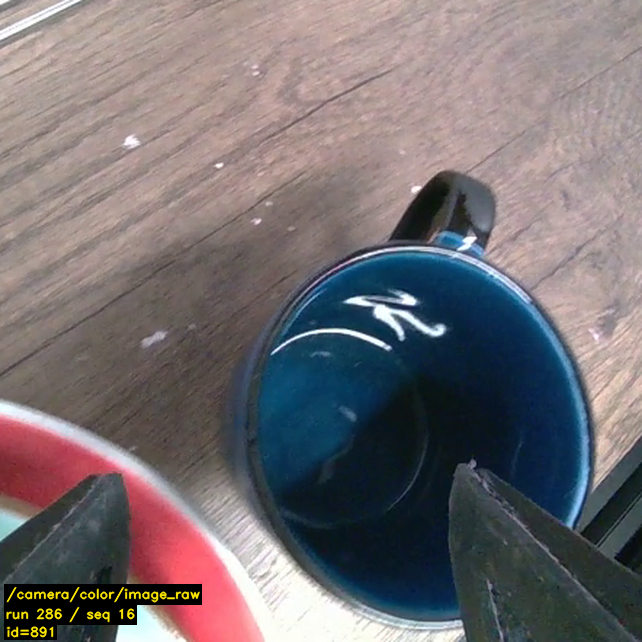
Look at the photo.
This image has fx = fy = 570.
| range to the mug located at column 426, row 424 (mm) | 205 |
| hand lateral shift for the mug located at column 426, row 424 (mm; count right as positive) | +50 |
